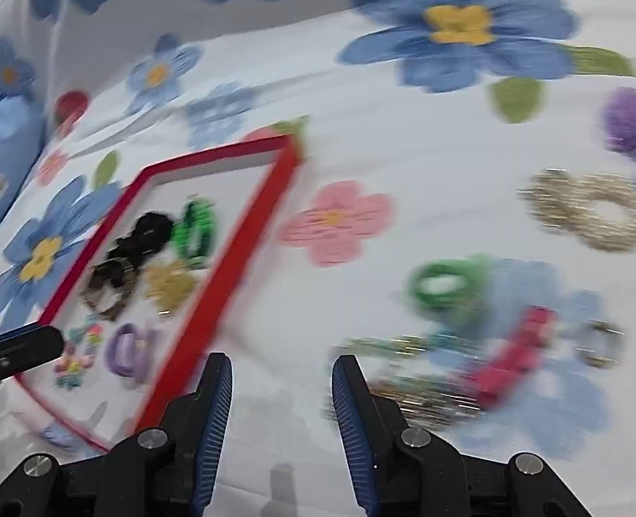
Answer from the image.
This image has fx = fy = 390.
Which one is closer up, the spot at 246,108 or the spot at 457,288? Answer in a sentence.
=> The spot at 457,288 is nearer the lens.
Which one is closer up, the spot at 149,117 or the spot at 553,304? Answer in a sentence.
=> The spot at 553,304 is nearer the lens.
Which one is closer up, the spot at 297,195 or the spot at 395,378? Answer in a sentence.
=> The spot at 395,378 is nearer the lens.
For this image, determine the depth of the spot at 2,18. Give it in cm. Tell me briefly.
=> Looks like 45.6 centimeters.
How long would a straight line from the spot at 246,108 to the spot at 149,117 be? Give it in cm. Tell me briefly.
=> 16.5 centimeters or so.
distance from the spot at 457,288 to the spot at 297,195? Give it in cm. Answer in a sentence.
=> The distance is about 15.8 centimeters.
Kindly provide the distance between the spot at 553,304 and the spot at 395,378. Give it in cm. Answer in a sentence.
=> I'd say 9.4 centimeters.
